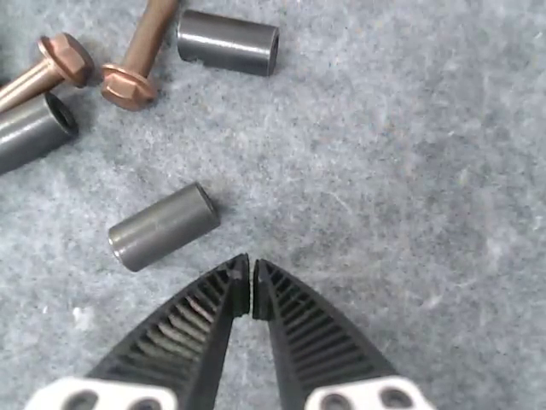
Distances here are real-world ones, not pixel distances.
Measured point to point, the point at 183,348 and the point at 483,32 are 15.4 centimetres apart.
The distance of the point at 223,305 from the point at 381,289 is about 6.2 centimetres.
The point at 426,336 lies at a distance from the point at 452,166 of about 6.2 centimetres.
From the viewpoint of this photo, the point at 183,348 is 8.8 centimetres away.
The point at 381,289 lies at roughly 13.9 centimetres from the camera.
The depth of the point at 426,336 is 13.7 centimetres.
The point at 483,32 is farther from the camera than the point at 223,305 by 4.4 centimetres.
